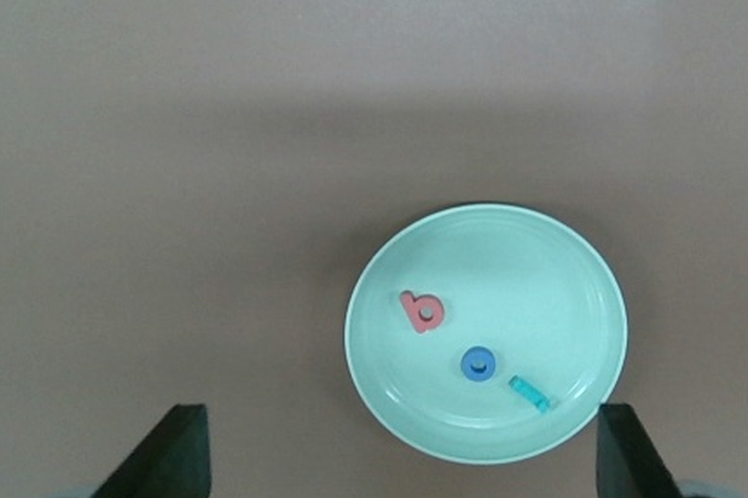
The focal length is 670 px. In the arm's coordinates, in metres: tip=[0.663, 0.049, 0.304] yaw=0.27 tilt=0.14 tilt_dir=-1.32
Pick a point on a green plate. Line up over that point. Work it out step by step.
Green plate: at (580, 280)
Spot straight below the gripper: (432, 154)
Gap right in the picture: about 0.103 m
Gap up in the picture: about -0.093 m
Picture right, in the arm's axes = (cos(yaw), sin(yaw)) = (cos(0.27), sin(0.27)) = (0.964, 0.267)
Picture up, in the arm's axes = (-sin(yaw), cos(yaw)) = (-0.267, 0.964)
Move = gap right * picture right + gap up * picture up = 0.103 * (0.964, 0.267) + (-0.093) * (-0.267, 0.964) = (0.124, -0.062) m
Target = tip + move = (0.663, 0.049) + (0.124, -0.062) = (0.787, -0.013) m
Length of the move = sqrt(0.124^2 + (-0.062)^2) = 0.139 m
Lined up before the move (within 0.02 m)? 0.139 >= 0.02, so no
